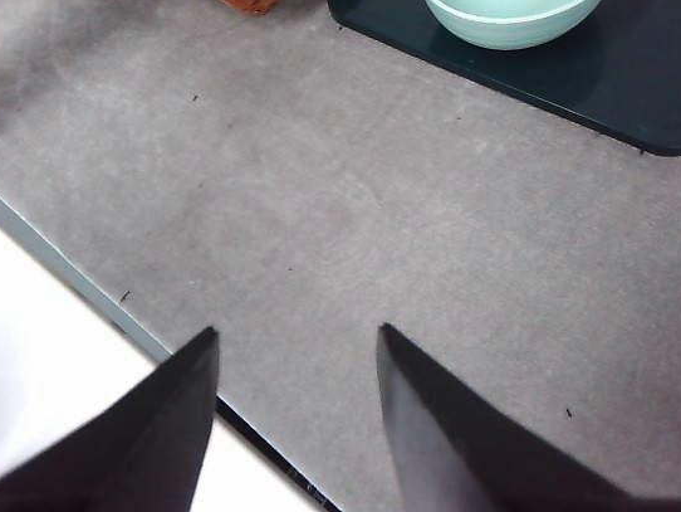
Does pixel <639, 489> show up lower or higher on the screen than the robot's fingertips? lower
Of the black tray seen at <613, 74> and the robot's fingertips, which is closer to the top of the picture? the black tray seen at <613, 74>
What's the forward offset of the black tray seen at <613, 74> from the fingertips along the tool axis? approx. 23.8 cm
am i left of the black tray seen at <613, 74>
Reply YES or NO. YES
